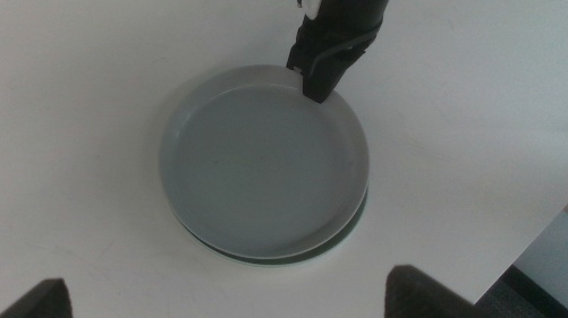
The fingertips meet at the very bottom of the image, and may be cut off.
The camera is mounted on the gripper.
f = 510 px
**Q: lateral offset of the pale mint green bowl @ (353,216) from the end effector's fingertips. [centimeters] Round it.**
11 centimeters right

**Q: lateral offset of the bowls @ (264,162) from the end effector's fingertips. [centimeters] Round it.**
4 centimeters right

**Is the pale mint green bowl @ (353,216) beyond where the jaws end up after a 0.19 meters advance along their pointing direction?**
Yep

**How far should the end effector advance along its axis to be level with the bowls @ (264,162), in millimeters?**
345 millimeters

